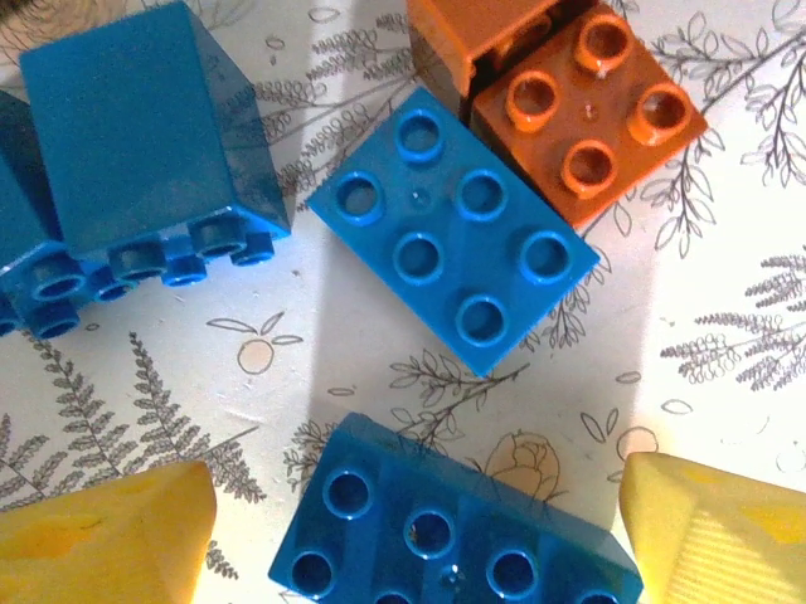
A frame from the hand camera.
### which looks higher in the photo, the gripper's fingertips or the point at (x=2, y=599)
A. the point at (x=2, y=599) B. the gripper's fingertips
B

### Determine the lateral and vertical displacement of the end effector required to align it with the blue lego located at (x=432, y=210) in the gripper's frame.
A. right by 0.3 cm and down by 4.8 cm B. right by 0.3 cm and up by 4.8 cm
B

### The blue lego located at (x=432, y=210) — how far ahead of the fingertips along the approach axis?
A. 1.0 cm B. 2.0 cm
B

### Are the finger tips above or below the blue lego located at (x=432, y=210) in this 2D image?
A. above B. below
B

